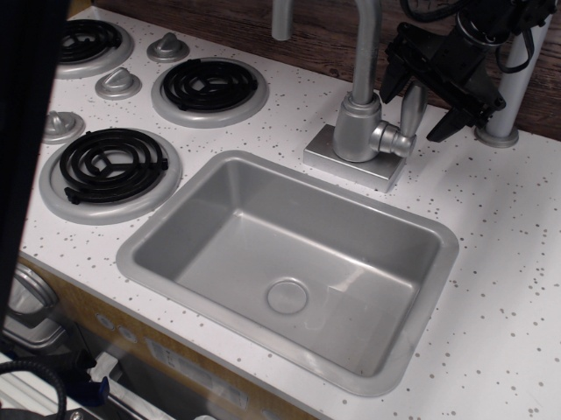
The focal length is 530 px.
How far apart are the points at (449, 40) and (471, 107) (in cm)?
5.9
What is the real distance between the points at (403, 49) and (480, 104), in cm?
7.5
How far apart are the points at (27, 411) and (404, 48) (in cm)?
35.8
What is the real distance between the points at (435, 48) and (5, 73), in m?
0.36
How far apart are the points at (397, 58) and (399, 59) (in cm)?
0.2
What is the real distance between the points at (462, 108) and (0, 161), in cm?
36.2
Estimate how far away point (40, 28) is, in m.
0.13
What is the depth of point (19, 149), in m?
0.14
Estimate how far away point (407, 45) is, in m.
0.43
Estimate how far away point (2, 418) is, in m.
0.26
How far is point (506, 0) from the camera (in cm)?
34.1
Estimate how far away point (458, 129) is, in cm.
43.1
